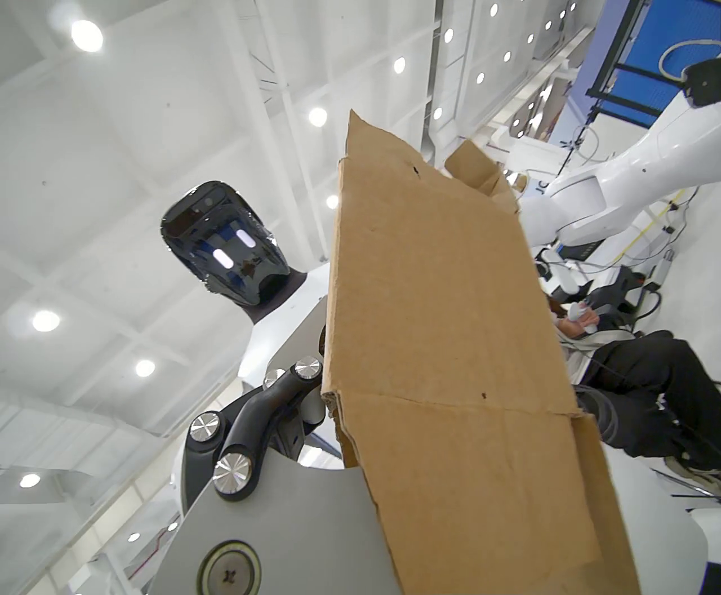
Could you estimate how far the spot at <158, 189> is from the camera?
Around 2.97 m.
Checking: how far is the spot at <91, 160> from my camera right now?
It's roughly 2.48 m from the lens.
Find the distance between the spot at <132, 122> and the spot at <91, 160>.
Looks like 0.54 m.
Estimate the depth separation of the spot at <111, 305> relative to the spot at <132, 122>.
It's 0.69 m farther away.
depth from camera for the spot at <374, 81>
The camera is 3.64 m from the spot at <374, 81>.
